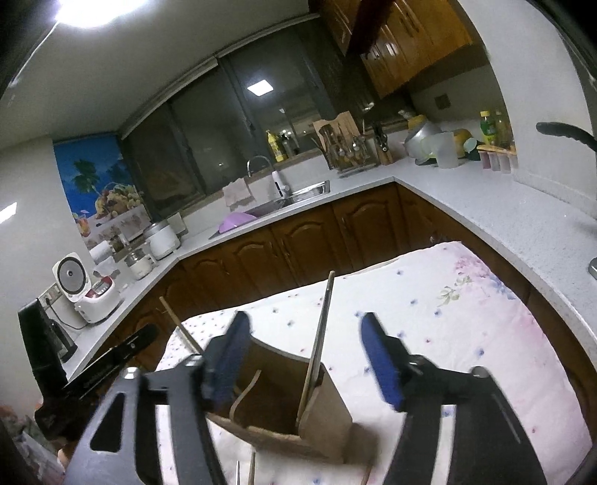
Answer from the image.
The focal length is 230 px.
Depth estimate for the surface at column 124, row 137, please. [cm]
164.1 cm
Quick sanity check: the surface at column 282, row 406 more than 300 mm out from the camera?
no
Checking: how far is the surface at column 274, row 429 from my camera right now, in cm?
19.4 cm
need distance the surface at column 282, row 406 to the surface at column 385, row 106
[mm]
1907 mm
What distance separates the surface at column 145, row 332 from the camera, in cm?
18.0 cm
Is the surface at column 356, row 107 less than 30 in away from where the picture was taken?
no
